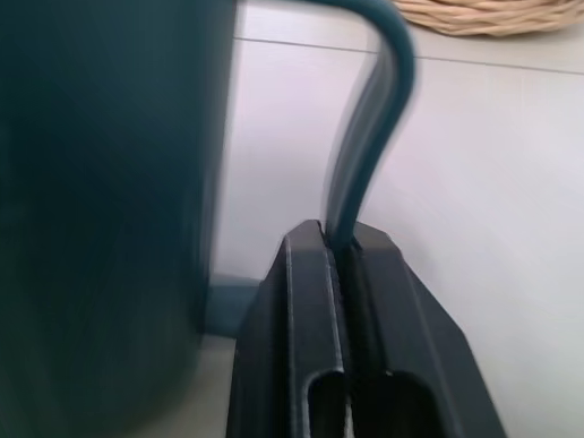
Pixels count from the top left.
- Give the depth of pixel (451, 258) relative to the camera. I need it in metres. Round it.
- About 0.14 metres
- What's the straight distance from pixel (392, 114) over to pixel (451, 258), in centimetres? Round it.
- About 8 centimetres
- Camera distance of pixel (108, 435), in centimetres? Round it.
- About 8 centimetres
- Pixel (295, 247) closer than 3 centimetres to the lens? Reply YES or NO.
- NO
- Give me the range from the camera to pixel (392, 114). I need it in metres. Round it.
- About 0.07 metres
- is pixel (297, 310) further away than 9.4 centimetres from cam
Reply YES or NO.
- NO
